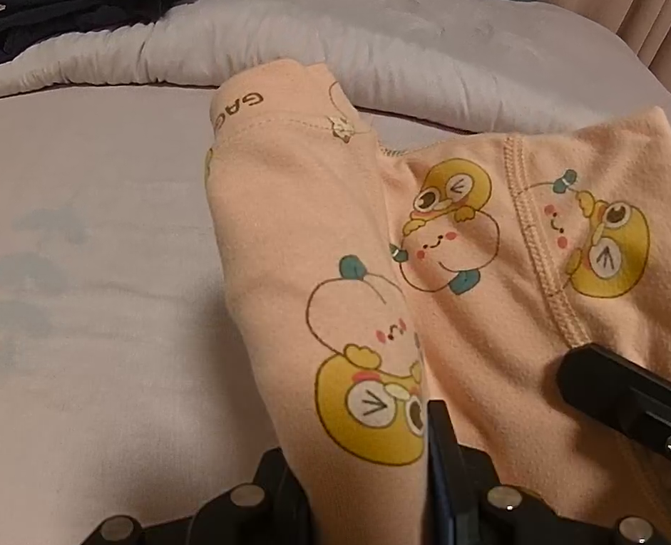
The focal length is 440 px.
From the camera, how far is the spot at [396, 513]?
Approx. 7.6 centimeters.

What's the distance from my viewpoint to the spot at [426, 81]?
Approx. 41.2 centimeters.

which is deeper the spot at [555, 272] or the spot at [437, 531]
The spot at [555, 272].

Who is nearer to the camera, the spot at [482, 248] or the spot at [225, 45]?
The spot at [482, 248].

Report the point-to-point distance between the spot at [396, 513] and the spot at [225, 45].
Approx. 43.0 centimeters.

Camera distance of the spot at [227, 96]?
Approx. 13.2 centimeters.

